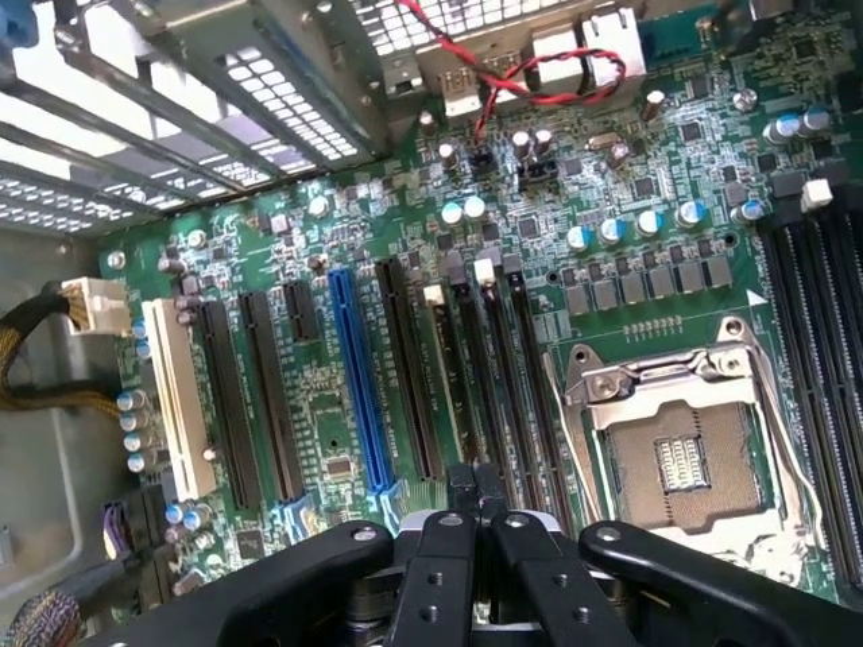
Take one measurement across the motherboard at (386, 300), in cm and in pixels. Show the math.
True size ≈ 26.9 cm
Endpoints: (131, 299), (782, 304)
Size in the image = √((782 - 131)² + (304 - 299)²) = 651 px
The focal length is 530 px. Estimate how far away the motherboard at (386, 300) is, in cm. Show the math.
Depth = focal length · true size / size in the image = 530 · 26.9 / 651 = 21.9 cm
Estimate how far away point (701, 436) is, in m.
0.20
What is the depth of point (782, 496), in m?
0.19
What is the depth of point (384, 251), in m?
0.22
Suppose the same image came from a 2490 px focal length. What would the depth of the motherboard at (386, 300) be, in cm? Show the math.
Depth = focal length · true size / size in the image = 2490 · 26.9 / 651 = 102.9 cm
